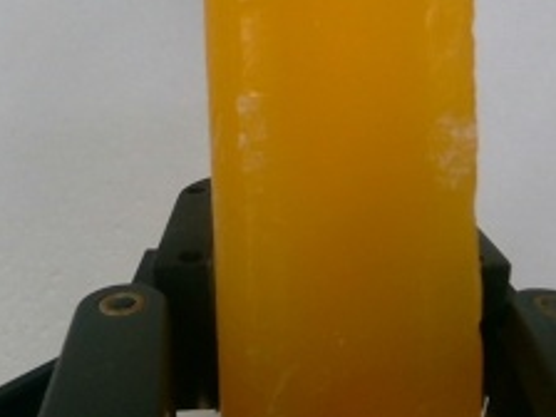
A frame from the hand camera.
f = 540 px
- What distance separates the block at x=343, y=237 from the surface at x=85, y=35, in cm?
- 13.6 cm
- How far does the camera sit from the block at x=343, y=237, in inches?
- 2.8 in
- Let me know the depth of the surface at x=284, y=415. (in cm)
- 7.2 cm
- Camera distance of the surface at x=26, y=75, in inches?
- 6.7 in
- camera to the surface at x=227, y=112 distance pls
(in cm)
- 7.4 cm
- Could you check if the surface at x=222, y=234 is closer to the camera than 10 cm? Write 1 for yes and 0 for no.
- 1
